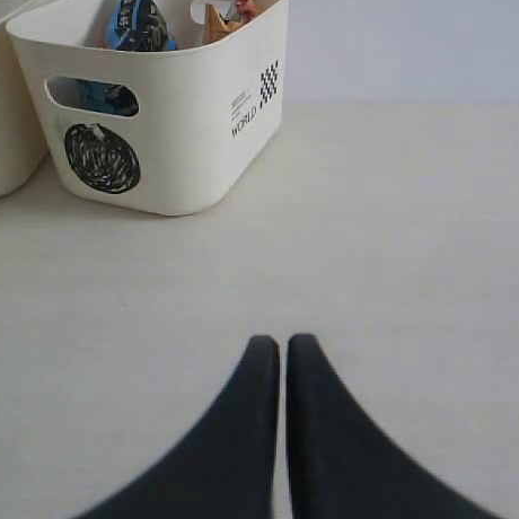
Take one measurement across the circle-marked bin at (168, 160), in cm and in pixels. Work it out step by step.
Actual span ≈ 22.9 cm
Edges: (33, 96), (281, 96)
Apparent span = 281 - 33 = 248 px
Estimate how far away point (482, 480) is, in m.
0.28
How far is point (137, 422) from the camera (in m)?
0.31
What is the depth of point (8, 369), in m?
0.34
